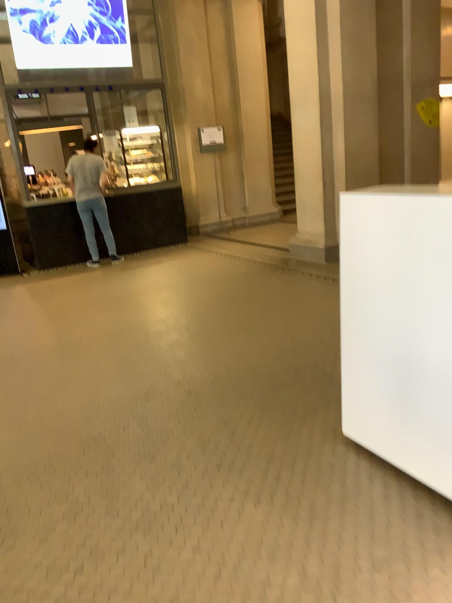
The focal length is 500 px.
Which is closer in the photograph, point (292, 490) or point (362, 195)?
point (362, 195)

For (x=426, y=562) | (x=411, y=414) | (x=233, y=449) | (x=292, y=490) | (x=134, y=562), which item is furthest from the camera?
(x=233, y=449)

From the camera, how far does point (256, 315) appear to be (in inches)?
169

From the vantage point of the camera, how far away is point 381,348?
1.96 m

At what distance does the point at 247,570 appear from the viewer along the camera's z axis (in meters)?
1.73

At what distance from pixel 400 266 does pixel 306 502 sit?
1.01 m

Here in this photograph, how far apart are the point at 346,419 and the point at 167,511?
0.90 metres

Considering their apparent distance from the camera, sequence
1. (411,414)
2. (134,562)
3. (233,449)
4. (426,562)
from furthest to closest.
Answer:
(233,449)
(411,414)
(134,562)
(426,562)

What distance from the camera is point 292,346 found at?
3607 mm

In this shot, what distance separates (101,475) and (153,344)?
1.66 metres

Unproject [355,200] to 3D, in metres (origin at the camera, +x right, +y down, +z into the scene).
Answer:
(0.48, -0.37, 1.86)

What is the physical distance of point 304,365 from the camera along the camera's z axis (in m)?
3.29

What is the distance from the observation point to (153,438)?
2592 mm

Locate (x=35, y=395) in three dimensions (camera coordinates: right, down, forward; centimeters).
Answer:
(-123, 62, 323)

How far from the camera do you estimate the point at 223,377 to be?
10.6 feet

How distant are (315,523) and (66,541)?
0.96m

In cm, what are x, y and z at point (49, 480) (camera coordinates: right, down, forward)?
(-83, 84, 234)

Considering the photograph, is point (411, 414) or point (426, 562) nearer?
point (426, 562)

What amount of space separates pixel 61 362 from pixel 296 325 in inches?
72.1

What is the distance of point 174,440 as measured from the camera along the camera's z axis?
2551 millimetres

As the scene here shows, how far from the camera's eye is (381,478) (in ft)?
6.88

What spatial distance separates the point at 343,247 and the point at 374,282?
0.20m
